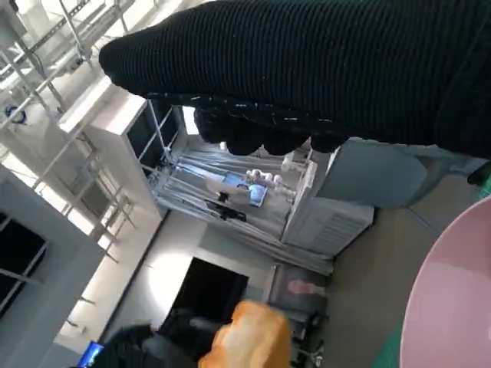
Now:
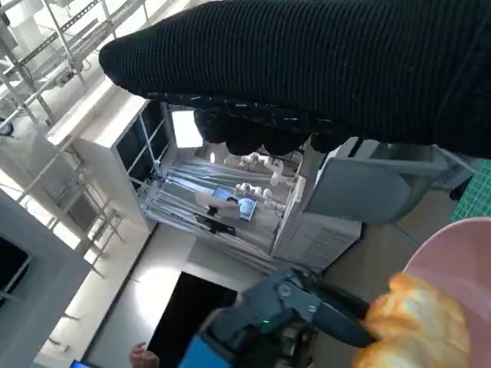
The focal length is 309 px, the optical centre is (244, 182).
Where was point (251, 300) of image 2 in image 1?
moved
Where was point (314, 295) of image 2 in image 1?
moved
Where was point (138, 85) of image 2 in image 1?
on the gripper
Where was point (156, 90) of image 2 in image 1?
on the gripper
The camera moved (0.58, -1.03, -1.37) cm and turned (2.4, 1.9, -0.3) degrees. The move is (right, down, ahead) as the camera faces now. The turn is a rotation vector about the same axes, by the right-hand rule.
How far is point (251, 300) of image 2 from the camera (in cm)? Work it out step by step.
Same point in image 1: it moved, so can't triangulate
Depth ≈ 18.3 cm
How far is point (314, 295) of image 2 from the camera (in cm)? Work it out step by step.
Same point in image 1: it moved, so can't triangulate
Depth ≈ 16.1 cm
